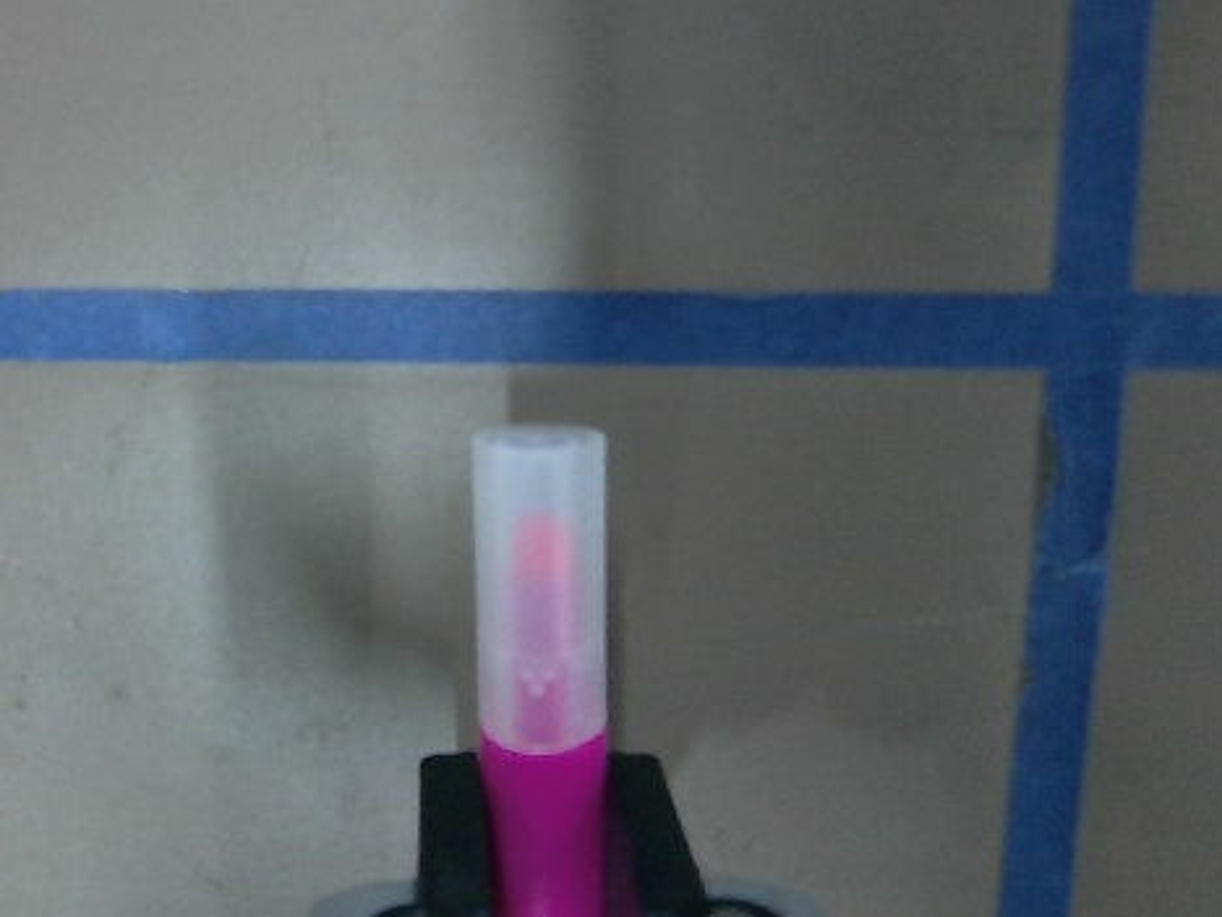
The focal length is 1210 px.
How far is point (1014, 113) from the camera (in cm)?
15.7
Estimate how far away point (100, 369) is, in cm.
17.2
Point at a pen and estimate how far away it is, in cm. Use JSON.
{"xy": [539, 476], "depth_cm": 14.5}
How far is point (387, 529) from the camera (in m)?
0.17
